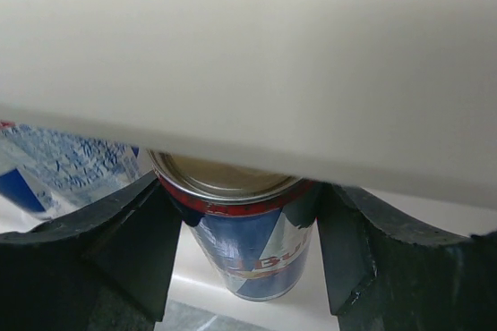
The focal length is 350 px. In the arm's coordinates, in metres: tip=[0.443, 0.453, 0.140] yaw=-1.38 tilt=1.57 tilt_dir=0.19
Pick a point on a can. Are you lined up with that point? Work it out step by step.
Can: pixel (250, 217)
Spot straight below the gripper: (276, 245)
Error right in the image: about 0.008 m, ignoring height (the point only appears left of the landing spot because of the viewpoint)
Error up in the image: about -0.042 m, ignoring height (the point only appears above the landing spot because of the viewpoint)
Image right, in the arm's axes = (cos(yaw), sin(yaw)) = (cos(-1.38), sin(-1.38)) = (0.190, -0.982)
Image up, in the arm's axes = (-sin(yaw), cos(yaw)) = (0.982, 0.190)
Move = error right * image right + error up * image up = 0.008 * (0.190, -0.982) + (-0.042) * (0.982, 0.190) = (-0.040, -0.016) m
Goal = tip + move = (0.443, 0.453) + (-0.040, -0.016) = (0.403, 0.437) m
Length of the move = sqrt((-0.040)^2 + (-0.016)^2) = 0.043 m
Lined up (within 0.02 m)? 0.043 >= 0.02, so no
